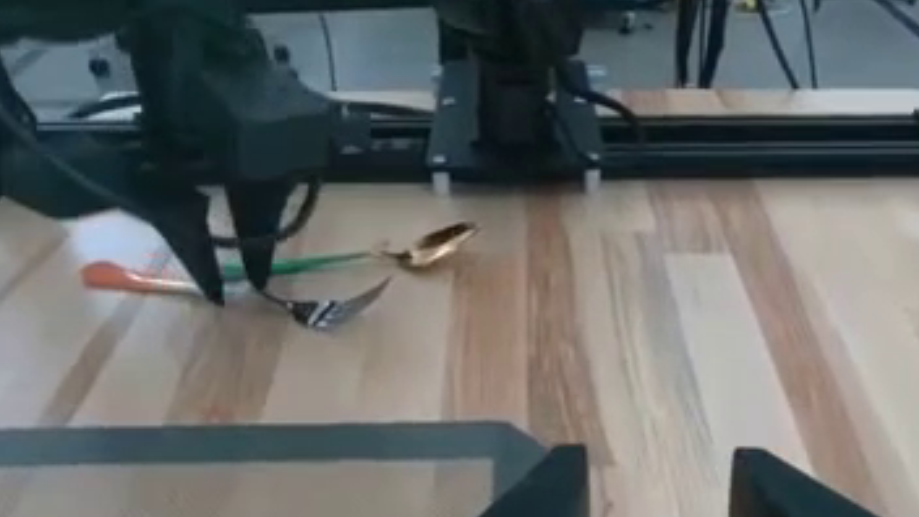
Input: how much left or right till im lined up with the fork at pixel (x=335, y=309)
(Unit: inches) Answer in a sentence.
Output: My estimate is 6.0 inches left.
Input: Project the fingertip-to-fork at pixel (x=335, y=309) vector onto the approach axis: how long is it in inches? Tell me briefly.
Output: Estimated 14.2 inches.
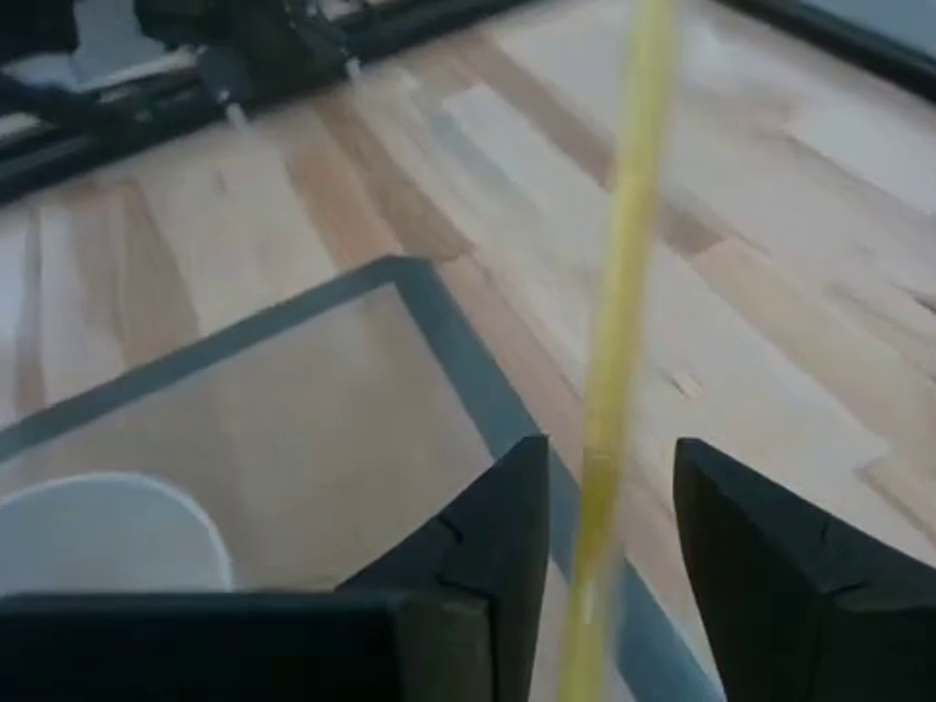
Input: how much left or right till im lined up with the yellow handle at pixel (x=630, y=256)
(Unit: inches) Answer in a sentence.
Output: My estimate is 1.3 inches right.
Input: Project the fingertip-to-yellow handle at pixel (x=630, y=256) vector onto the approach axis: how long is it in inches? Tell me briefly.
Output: Estimated 10.6 inches.
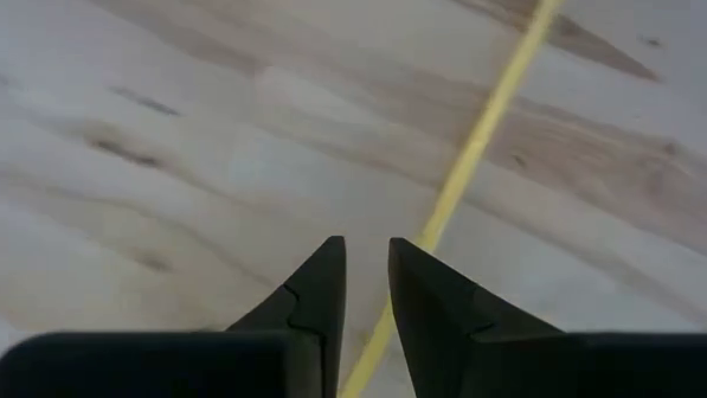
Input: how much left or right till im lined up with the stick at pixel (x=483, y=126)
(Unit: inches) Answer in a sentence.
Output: My estimate is 1.7 inches right.
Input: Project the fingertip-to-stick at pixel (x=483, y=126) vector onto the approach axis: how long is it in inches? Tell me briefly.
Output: Estimated 1.6 inches.
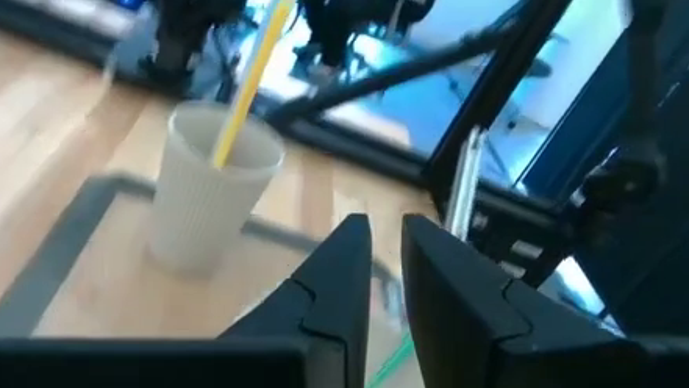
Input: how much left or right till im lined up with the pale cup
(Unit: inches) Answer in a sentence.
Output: My estimate is 4.1 inches left.
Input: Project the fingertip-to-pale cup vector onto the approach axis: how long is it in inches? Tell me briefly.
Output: Estimated 8.8 inches.
